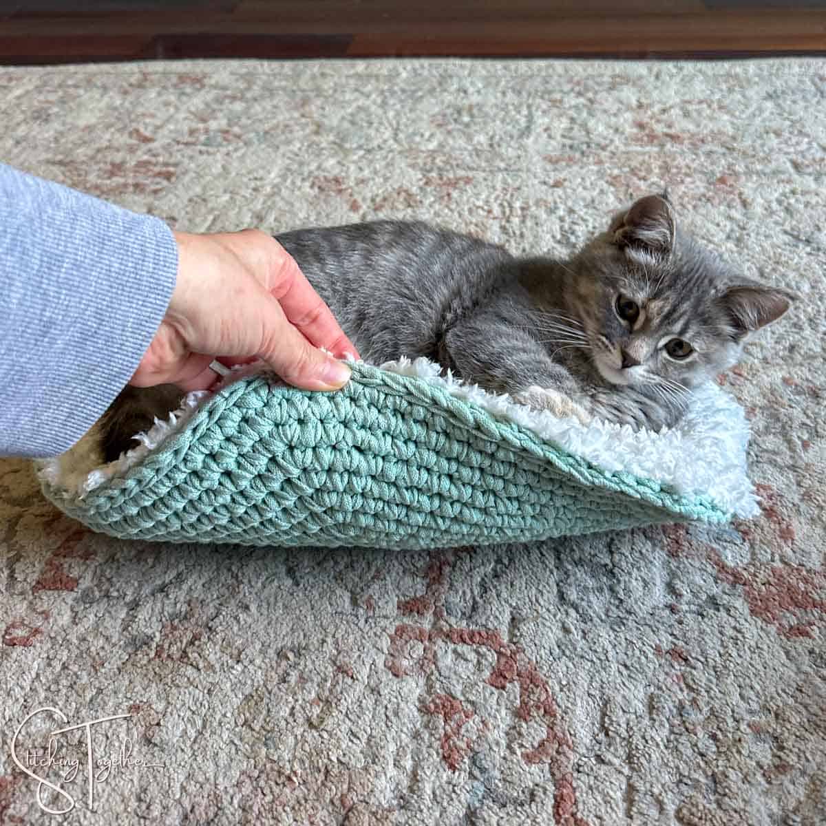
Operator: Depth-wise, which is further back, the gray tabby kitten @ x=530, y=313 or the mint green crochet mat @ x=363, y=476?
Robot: The gray tabby kitten
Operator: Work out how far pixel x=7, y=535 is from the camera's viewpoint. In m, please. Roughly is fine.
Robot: 0.74 m
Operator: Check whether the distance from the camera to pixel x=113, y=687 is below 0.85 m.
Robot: Yes
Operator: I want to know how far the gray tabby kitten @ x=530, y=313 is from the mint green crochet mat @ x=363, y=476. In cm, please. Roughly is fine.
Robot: 21 cm
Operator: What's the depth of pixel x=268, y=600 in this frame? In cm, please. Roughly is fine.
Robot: 70 cm
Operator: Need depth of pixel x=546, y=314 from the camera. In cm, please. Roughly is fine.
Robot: 80 cm
